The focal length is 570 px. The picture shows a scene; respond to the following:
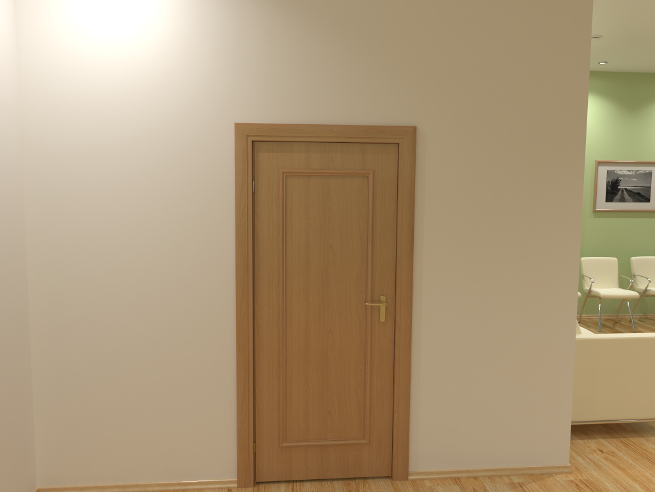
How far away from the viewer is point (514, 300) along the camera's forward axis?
11.2ft

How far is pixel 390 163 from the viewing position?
3.28 metres

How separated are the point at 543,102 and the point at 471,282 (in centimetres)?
114

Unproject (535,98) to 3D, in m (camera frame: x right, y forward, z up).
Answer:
(1.21, 3.32, 0.86)

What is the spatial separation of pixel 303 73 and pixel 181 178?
0.90 m

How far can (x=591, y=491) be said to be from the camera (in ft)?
11.0

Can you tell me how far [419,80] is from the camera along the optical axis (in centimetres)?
324

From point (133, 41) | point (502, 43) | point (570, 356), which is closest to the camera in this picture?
point (133, 41)

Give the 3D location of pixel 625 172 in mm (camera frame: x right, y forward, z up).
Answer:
(4069, 7734, 1007)

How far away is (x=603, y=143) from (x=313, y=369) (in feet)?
20.1

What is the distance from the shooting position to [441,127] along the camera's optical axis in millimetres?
3275

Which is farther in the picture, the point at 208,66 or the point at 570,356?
the point at 570,356

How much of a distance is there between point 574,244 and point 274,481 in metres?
2.31

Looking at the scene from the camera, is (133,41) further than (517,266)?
No

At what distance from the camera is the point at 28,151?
3.06 m

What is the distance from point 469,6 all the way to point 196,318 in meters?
2.36

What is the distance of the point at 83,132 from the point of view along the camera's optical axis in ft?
10.1

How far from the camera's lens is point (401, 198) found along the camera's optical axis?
3.28 meters

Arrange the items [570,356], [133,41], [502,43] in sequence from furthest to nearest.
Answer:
[570,356], [502,43], [133,41]

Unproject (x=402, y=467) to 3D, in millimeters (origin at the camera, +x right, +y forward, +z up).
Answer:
(456, 3441, -1341)

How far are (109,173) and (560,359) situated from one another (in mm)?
2878

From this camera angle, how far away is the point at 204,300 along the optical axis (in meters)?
3.24
